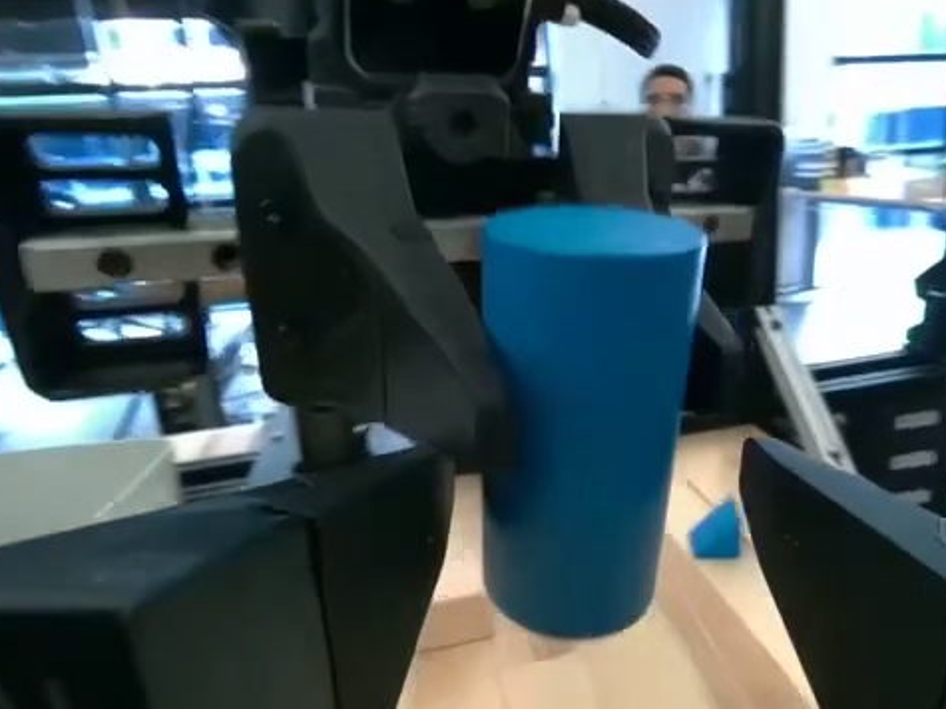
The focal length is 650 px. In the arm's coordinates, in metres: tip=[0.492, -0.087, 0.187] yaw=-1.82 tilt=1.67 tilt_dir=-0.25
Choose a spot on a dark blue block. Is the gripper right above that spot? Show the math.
Dark blue block: at (592, 269)
Spot straight below the gripper: (594, 469)
Gap right in the picture ≈ 0.000 m
Gap up in the picture ≈ -0.024 m (measured in the arm's xy plane; from this camera angle, the point appears above the landing spot)
Picture right, in the arm's axes = (cos(yaw), sin(yaw)) = (cos(-1.82), sin(-1.82)) = (-0.247, -0.969)
Picture up, in the arm's axes = (-sin(yaw), cos(yaw)) = (0.969, -0.247)
Move = gap right × picture right + gap up × picture up = 0.000 × (-0.247, -0.969) + (-0.024) × (0.969, -0.247) = (-0.023, 0.006) m
New position = tip + move = (0.492, -0.087) + (-0.023, 0.006) = (0.469, -0.081) m
Length of the move = √((-0.023)² + 0.006²) = 0.024 m
Lined up (within 0.02 m)? 0.024 ≥ 0.02, so no
